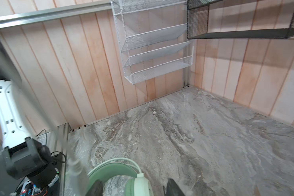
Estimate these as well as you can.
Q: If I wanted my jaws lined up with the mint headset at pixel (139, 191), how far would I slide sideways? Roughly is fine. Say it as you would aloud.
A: Right: fourteen millimetres
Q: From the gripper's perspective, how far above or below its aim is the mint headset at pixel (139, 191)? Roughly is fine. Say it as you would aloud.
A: Down: one hundred forty-seven millimetres
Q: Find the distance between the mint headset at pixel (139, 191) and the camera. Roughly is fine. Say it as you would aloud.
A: Two hundred forty-four millimetres
